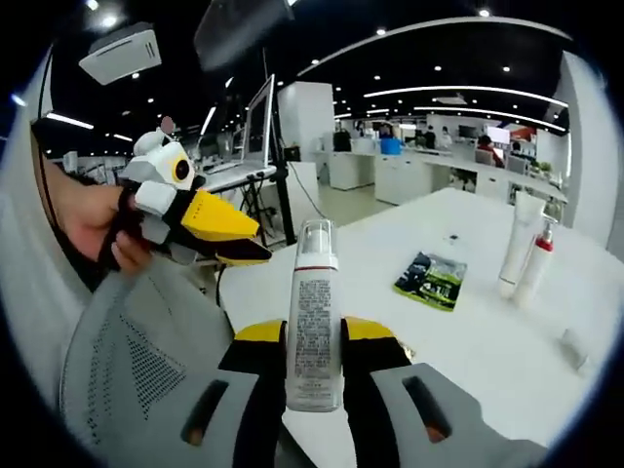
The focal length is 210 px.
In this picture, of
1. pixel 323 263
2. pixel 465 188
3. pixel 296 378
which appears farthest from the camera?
pixel 465 188

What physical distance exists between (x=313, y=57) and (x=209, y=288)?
13.576 ft

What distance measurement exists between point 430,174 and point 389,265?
8.876ft

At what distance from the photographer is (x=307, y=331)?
0.10 meters

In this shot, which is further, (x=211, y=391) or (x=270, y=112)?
(x=270, y=112)

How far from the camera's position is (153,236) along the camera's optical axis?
12.3 cm

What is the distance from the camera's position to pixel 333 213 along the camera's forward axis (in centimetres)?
274.8

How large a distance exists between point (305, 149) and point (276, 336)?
4680 mm

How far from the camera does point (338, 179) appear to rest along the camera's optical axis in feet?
12.52

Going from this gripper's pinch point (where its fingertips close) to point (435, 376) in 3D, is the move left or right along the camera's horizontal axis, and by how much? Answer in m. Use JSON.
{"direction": "right", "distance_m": 0.030}

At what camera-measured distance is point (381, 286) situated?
0.34 metres

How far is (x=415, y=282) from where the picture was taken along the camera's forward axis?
1.075ft

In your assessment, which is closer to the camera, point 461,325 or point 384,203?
point 461,325

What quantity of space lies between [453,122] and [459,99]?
795 mm

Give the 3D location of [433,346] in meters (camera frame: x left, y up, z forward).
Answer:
(-0.159, -0.154, 0.206)

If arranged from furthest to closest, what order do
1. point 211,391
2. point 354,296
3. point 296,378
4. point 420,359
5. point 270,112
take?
point 270,112, point 354,296, point 420,359, point 296,378, point 211,391

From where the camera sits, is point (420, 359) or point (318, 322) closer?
point (318, 322)

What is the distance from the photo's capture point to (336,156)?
3640mm

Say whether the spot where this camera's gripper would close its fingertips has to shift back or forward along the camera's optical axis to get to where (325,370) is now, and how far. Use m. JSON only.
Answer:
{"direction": "back", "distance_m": 0.046}

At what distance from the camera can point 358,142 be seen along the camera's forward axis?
3.24 metres

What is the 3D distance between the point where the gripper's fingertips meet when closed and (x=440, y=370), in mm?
189

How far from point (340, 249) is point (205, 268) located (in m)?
1.59

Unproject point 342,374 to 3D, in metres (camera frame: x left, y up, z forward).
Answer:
(-0.014, -0.069, 0.080)

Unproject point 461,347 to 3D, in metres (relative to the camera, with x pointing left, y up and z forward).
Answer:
(-0.199, -0.158, 0.189)

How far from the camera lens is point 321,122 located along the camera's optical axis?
4304mm

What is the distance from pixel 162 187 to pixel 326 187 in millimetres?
4089

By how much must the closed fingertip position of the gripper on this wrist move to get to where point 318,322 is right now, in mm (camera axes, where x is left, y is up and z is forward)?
(9, 8, -30)
